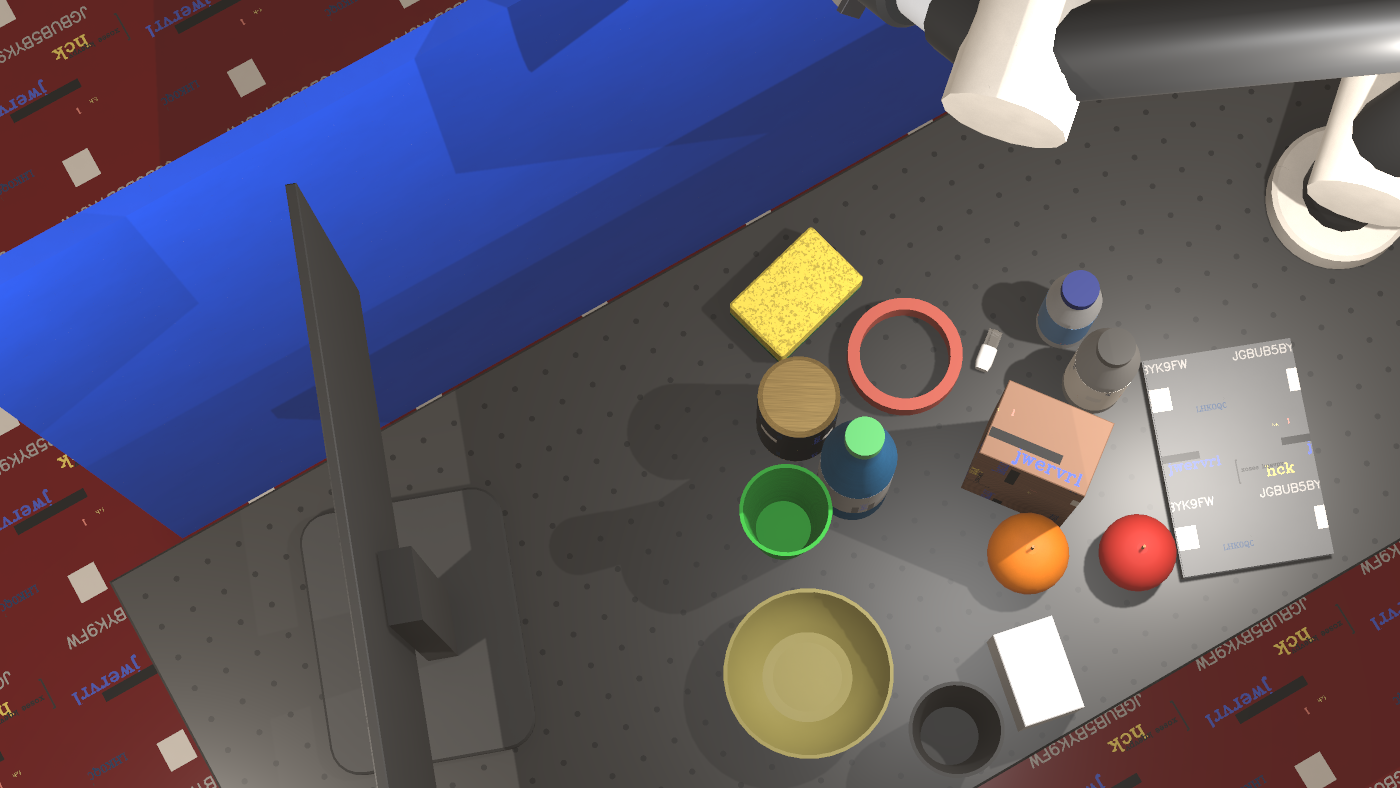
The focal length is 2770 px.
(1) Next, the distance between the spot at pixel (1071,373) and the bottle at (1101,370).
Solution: roughly 0.2 feet
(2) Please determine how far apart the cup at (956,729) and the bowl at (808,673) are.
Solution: roughly 0.4 feet
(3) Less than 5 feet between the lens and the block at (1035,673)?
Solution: no
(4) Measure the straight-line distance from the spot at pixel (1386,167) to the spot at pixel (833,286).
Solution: roughly 1.5 feet
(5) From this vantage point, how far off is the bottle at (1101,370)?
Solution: roughly 7.2 feet
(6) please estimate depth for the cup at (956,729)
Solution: roughly 7.4 feet
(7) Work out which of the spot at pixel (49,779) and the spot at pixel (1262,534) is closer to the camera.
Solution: the spot at pixel (1262,534)
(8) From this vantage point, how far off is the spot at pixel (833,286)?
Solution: roughly 7.6 feet
